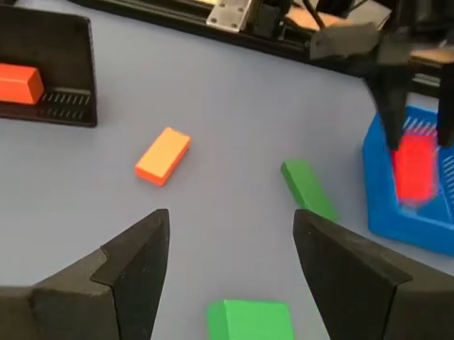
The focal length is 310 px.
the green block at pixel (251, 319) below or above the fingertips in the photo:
Below.
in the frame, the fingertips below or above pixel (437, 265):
Above.
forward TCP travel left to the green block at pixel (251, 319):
7.7 cm.
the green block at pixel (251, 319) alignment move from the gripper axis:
Right 2.4 cm; down 12.3 cm.
